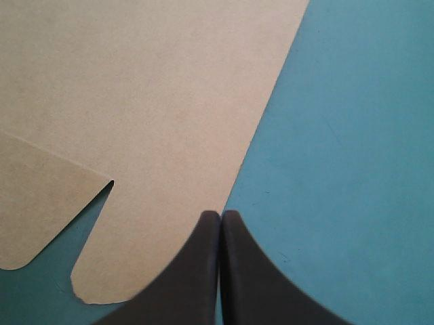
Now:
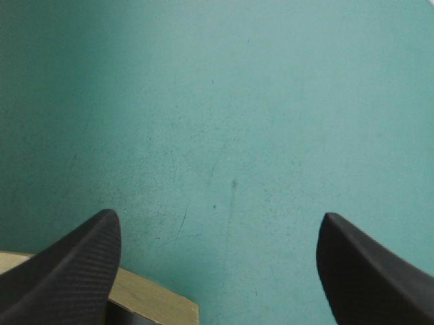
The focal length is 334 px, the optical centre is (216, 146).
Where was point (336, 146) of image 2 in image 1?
out of view
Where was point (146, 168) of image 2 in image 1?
out of view
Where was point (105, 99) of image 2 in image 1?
out of view
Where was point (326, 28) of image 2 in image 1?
out of view
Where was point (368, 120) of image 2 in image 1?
out of view
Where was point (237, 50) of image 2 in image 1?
out of view
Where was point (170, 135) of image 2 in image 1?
out of view
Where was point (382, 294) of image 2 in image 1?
on the gripper
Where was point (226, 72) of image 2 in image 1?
out of view
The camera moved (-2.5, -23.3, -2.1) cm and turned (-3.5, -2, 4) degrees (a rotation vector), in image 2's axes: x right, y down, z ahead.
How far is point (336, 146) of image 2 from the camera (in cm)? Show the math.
Match in image 1: out of view, so can't triangulate
Depth ≈ 43.9 cm
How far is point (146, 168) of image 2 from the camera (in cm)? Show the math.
Match in image 1: out of view, so can't triangulate
Depth ≈ 40.6 cm
